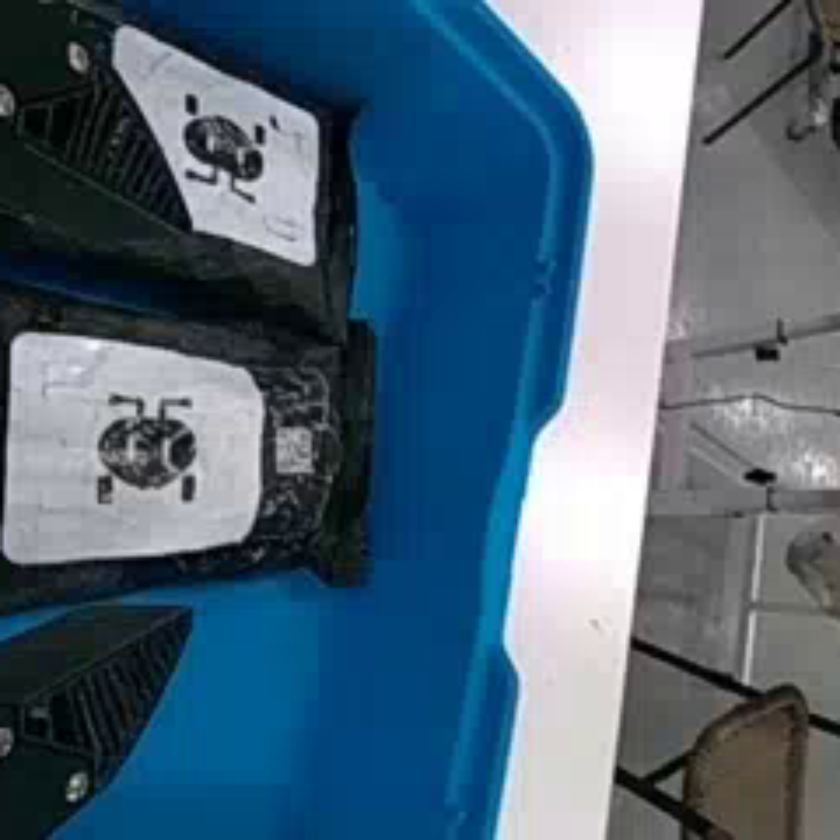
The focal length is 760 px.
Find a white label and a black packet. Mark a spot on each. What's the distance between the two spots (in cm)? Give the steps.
White label: pixel (131, 418), depth ≈ 19.5 cm
Black packet: pixel (85, 463), depth ≈ 18.6 cm
Offset in the image plane ≈ 1.3 cm
Depth offset = 19.5 - 18.6 = 0.9 cm
Total distance = sqrt(offset in the image plane^2 + depth offset^2) = sqrt(1.3^2 + 0.9^2) = 1.6 cm
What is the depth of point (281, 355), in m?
0.24
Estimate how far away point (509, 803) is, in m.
0.34
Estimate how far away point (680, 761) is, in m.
1.15
